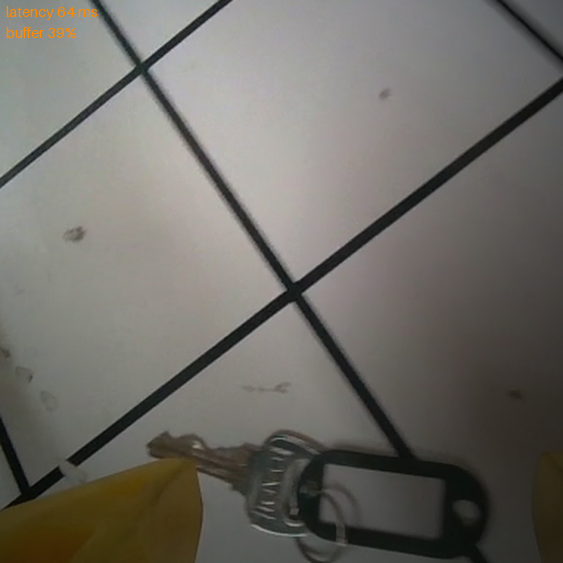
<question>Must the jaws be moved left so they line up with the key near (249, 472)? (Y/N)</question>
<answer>Y</answer>
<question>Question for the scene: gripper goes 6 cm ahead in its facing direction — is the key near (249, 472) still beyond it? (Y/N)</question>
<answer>N</answer>
